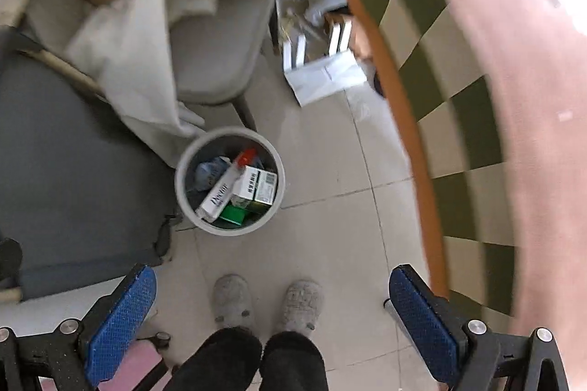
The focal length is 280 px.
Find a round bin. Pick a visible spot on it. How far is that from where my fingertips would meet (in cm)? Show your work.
Where the fingertips would meet: pixel (272, 262), depth ≈ 12.9 cm
Round bin: pixel (224, 141), depth ≈ 68.0 cm
Forward = object depth - fingertip depth = 68.0 - 12.9 = 55.1 cm
Right of the fingertips ≈ -11.3 cm
Down from the fingertips ≈ -14.6 cm
Straight-line distance = sqrt(forward^2 + right^2 + down^2) = sqrt(55.1^2 + (-11.3)^2 + (-14.6)^2) = 58.1 cm
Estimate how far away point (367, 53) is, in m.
0.872
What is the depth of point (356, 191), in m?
0.864
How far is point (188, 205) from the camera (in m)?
0.630
